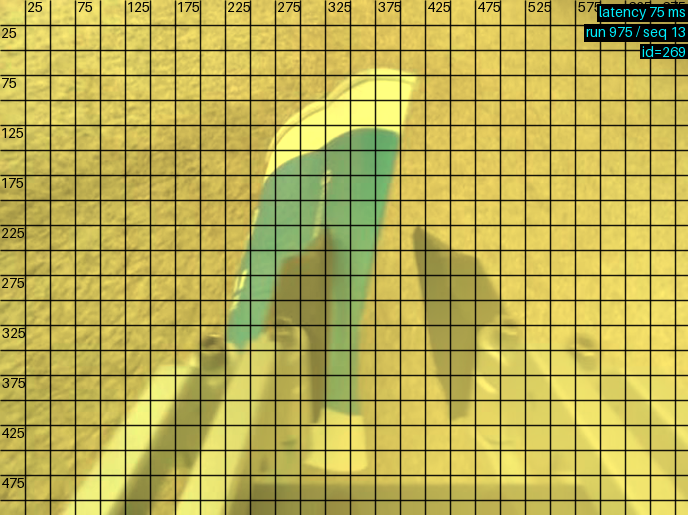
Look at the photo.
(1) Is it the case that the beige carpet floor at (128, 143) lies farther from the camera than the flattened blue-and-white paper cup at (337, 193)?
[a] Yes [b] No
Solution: a
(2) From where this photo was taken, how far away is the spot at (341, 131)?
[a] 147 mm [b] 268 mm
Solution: a
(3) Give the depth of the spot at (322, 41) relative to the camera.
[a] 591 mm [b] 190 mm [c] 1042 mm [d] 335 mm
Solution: d
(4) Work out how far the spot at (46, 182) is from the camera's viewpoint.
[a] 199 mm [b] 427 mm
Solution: a
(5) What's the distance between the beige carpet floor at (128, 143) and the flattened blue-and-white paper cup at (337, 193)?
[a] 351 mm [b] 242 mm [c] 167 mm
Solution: c
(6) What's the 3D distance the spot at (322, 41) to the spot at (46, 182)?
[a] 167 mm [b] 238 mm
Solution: b
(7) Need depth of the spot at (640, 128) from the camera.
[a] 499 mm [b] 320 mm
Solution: b
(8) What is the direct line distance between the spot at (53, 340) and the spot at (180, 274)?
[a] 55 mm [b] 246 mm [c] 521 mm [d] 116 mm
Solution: a
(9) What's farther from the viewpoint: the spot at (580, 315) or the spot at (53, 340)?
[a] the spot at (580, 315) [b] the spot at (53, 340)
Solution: a
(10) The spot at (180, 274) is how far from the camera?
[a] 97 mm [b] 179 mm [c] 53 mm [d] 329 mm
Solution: b
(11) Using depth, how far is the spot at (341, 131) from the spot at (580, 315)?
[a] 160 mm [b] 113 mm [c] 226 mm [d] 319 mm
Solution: a
